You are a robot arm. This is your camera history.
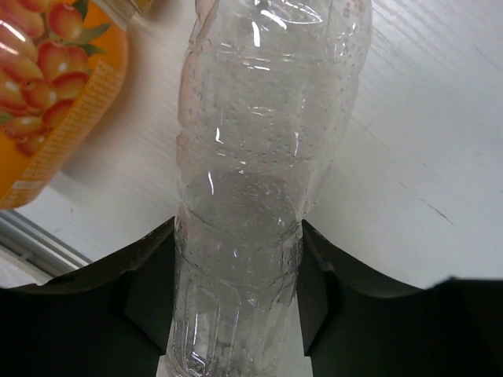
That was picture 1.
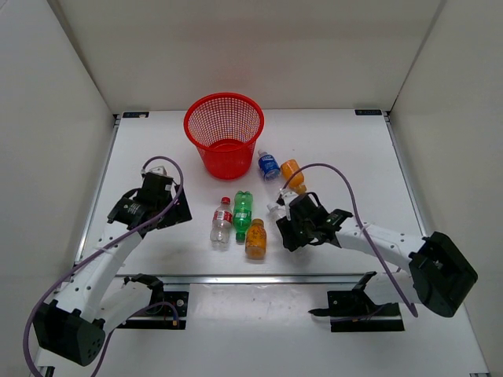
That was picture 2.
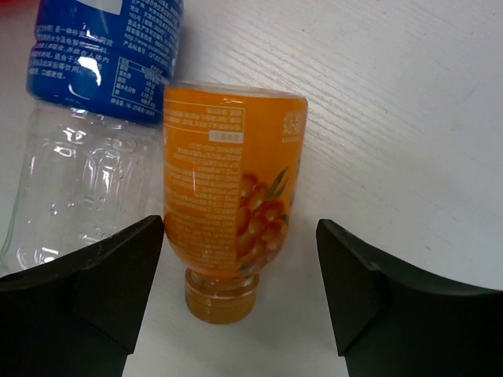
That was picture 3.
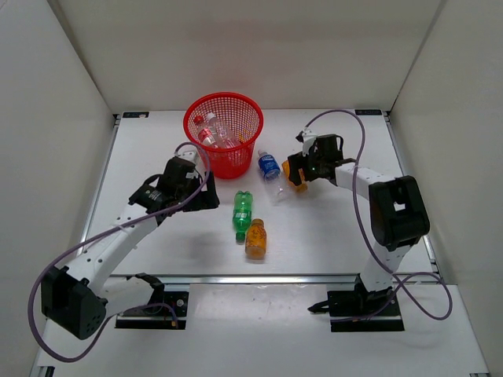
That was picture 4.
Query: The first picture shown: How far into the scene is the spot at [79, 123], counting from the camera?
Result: around 12.6 centimeters
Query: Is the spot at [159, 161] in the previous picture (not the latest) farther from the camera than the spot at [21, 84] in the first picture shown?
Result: yes
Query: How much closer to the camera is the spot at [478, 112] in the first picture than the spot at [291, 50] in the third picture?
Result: 3.7 centimeters
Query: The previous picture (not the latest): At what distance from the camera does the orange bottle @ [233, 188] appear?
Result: around 11.9 centimeters
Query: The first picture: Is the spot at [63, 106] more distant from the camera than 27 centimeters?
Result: no
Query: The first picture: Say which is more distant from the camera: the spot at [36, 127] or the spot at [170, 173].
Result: the spot at [170, 173]
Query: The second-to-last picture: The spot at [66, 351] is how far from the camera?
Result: around 7.7 centimeters
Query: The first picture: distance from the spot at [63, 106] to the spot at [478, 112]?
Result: around 17.6 centimeters
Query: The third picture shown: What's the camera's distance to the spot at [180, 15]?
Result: around 15.5 centimeters
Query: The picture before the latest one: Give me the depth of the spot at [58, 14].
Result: around 12.7 centimeters
